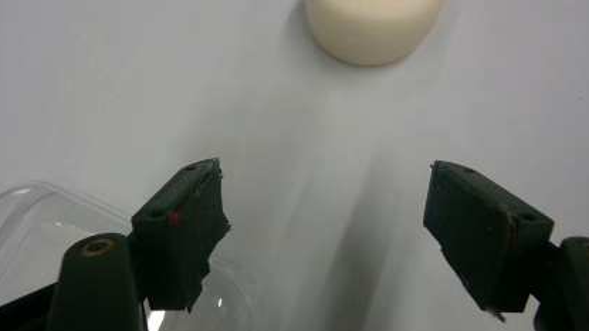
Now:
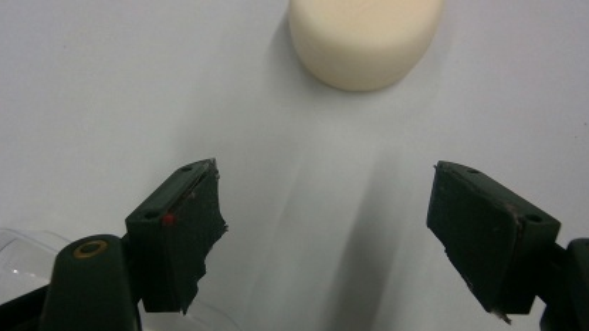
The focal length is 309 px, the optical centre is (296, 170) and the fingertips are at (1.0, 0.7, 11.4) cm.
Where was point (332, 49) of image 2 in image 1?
[345, 19]
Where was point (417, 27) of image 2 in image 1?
[425, 0]
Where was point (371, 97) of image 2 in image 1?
[379, 72]
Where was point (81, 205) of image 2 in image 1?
[107, 167]
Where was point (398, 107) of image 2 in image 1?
[404, 83]
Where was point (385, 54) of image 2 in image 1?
[394, 26]
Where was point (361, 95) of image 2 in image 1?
[369, 70]
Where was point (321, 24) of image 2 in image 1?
out of view
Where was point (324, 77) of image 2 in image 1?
[334, 51]
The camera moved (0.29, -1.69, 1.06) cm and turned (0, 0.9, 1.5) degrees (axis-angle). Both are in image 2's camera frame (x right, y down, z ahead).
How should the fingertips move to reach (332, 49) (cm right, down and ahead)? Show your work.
Same point in image 1: (345, 19)
Lens distortion: small
Without the rotation = (345, 19) rotated by (0, -0.9, -1.5) degrees = (336, 18)
Shift in y = 18 − 49 = -31 px
Pixels from centre = 18 − 170 = -152 px
Depth = (focal length × move down − pixels from centre × move ahead) / shift = (309 × (-1.69) − (-152) × 1.06) / (-31) = (-522.21 − (-161.12)) / (-31) = -361.09 / (-31) = 11.6 cm
Right of the camera = (x − centre x) × depth / focal length = (332 − 296) × 11.6 / 309 = 1.4 cm
Down from the camera = (y − centre y) × depth / focal length = (49 − 170) × 11.6 / 309 = -4.5 cm
Offset = (right, down, depth) − fingertips = (1.4, -4.5, 11.6) − (1.0, 0.7, 11.4) = (0.4, -5.2, 0.2) cm
If I closed now, would that point be between the fingertips? no
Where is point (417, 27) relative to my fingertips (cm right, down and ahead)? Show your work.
Same point in image 1: (425, 0)
Lens distortion: small
Without the rotation = (425, 0) rotated by (0, -0.9, -1.5) degrees = (415, -2)
Shift in y = -2 − 27 = -29 px
Pixels from centre = -2 − 170 = -172 px
Depth = (focal length × move down − pixels from centre × move ahead) / shift = (309 × (-1.69) − (-172) × 1.06) / (-29) = (-522.21 − (-182.32)) / (-29) = -339.89 / (-29) = 11.7 cm
Right of the camera = (x − centre x) × depth / focal length = (417 − 296) × 11.7 / 309 = 4.6 cm
Down from the camera = (y − centre y) × depth / focal length = (27 − 170) × 11.7 / 309 = -5.4 cm
Offset = (right, down, depth) − fingertips = (4.6, -5.4, 11.7) − (1.0, 0.7, 11.4) = (3.6, -6.1, 0.3) cm
If I closed now, would that point be between the fingertips? no
